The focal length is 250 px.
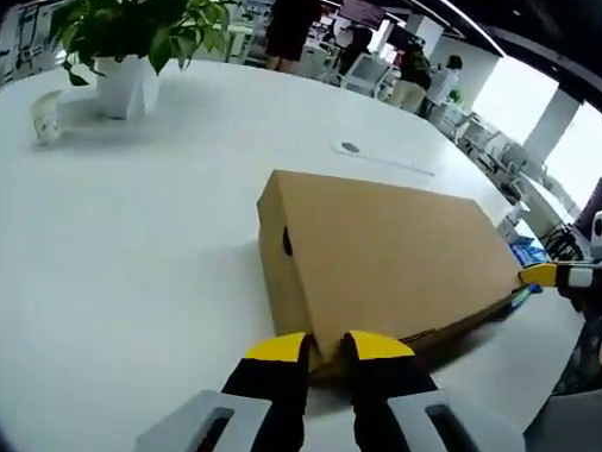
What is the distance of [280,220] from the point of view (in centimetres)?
17.2

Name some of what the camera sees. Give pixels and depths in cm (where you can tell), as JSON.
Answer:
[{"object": "shoe box", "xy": [387, 262], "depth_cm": 15.6}, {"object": "white worktop", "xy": [95, 249]}]

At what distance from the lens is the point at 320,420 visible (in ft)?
0.51

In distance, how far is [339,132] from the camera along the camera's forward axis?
555 mm

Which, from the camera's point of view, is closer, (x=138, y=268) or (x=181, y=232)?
(x=138, y=268)

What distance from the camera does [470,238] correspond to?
0.20 metres

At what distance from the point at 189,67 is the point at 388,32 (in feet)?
11.63

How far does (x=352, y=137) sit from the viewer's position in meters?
0.56

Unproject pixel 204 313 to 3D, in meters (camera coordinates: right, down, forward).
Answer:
(-0.085, 0.074, 0.196)

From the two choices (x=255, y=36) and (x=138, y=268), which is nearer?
(x=138, y=268)

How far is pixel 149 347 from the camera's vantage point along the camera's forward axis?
0.518 ft

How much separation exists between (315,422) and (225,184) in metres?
0.29

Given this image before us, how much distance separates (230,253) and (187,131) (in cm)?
26.7

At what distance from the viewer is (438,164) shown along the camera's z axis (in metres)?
0.64

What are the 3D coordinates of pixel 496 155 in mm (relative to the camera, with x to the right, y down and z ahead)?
(3436, -1274, 3331)

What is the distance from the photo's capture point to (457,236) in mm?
200

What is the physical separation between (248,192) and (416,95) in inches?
127.22

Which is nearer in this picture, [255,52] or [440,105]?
[255,52]
